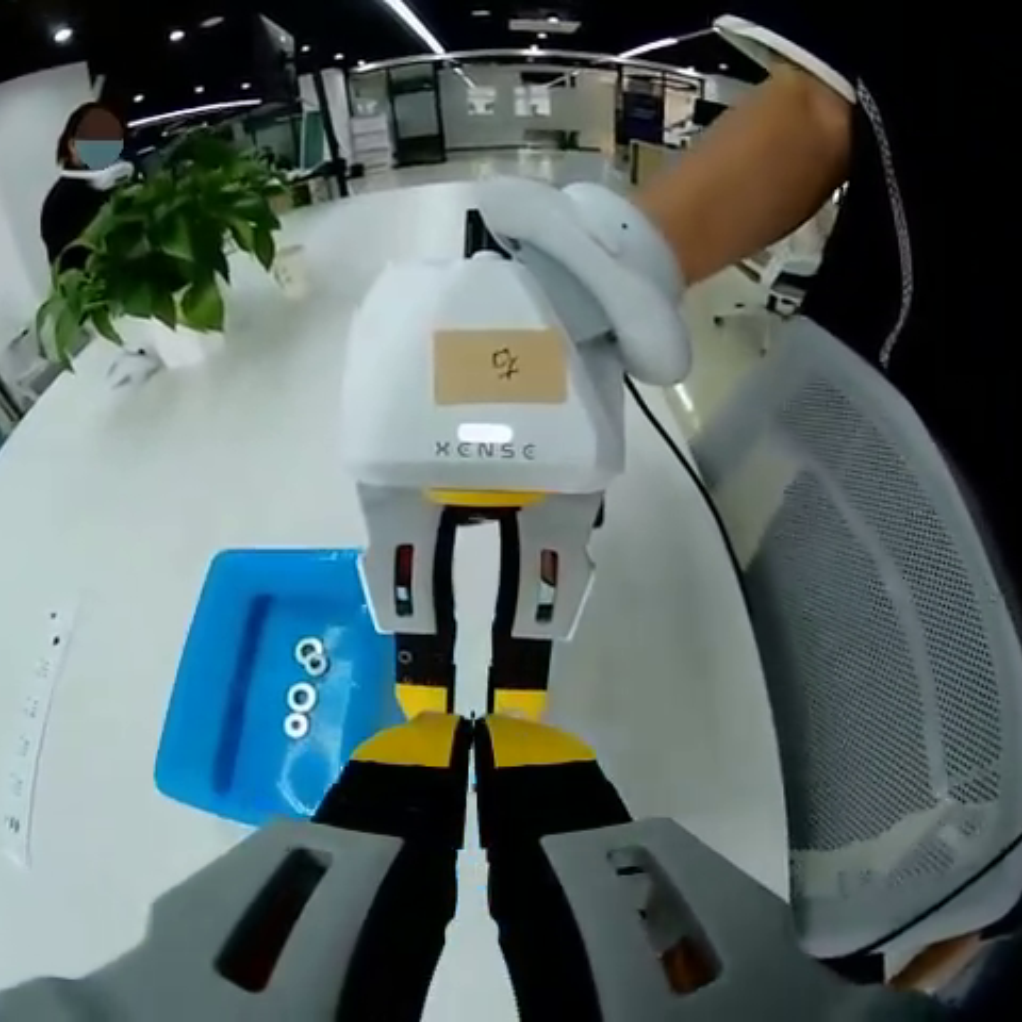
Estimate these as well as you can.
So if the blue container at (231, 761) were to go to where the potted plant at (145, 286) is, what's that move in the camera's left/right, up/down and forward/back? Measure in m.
Left by 0.229 meters / up by 0.424 meters / forward by 0.152 meters.

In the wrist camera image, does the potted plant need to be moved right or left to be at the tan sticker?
Right.

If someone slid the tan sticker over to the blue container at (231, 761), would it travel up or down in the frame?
Down.

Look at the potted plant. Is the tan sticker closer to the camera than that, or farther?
Closer.

